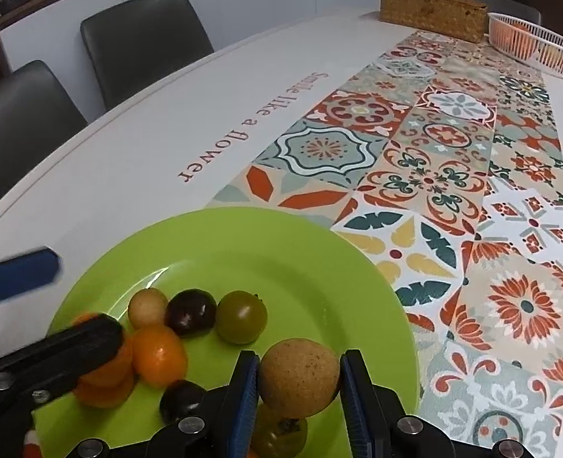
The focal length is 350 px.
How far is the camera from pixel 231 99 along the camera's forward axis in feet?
1.372

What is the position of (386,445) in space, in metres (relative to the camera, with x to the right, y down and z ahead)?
(0.024, 0.050, 0.066)

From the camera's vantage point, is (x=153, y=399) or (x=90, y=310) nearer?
(x=153, y=399)

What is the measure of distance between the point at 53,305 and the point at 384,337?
0.236m

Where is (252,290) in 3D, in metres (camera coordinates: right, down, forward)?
(-0.018, 0.037, 0.204)

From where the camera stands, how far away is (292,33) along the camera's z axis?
64.9cm

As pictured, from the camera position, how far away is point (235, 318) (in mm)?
171

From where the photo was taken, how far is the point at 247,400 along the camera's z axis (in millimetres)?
90

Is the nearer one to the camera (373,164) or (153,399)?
(153,399)

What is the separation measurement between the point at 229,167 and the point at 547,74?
693mm

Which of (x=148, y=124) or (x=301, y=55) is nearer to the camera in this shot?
(x=148, y=124)

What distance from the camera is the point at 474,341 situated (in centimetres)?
17.1

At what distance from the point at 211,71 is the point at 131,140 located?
20.8 centimetres

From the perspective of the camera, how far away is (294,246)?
212 millimetres

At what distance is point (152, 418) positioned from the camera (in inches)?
6.10

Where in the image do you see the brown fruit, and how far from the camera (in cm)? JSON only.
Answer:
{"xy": [299, 373], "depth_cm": 10.1}

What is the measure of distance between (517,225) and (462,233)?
5.7 centimetres

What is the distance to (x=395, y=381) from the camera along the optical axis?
0.145m
